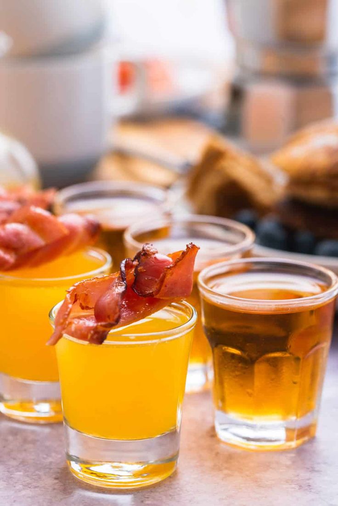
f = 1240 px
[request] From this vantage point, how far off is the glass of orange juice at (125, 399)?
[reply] Approximately 0.393 m.
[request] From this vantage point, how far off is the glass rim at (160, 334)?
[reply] Approximately 0.388 m.
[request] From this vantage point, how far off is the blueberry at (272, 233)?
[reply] Approximately 0.580 m.
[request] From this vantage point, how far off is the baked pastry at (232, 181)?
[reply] Approximately 0.627 m.
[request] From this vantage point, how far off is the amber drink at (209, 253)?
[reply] Approximately 0.479 m.
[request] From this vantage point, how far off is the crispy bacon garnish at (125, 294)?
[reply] Approximately 0.395 m.
